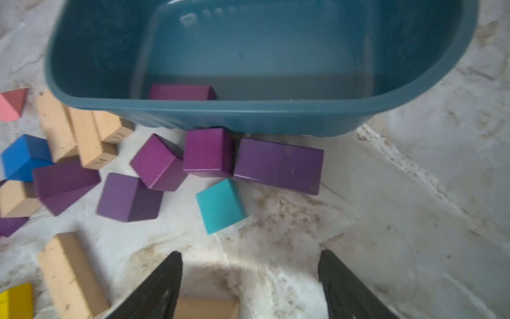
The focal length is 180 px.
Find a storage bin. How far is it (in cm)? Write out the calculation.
Location: (247, 108)
Edges: (45, 68), (452, 68)
Span in the image = 452 - 45 = 407 px
Physical span ~ 22.9 cm
Depth = focal length * physical span / span in the image = 180 * 22.9 / 407 = 10.1 cm
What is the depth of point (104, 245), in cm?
15.7
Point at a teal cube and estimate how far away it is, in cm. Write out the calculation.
Location: (221, 205)
Edges: (201, 213), (240, 198)
Span in the image = sqrt((240 - 201)**2 + (213 - 198)**2) = 42 px
Physical span ~ 3.1 cm
Depth = focal length * physical span / span in the image = 180 * 3.1 / 42 = 13.3 cm
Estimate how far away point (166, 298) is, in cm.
8.0
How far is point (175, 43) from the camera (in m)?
0.181
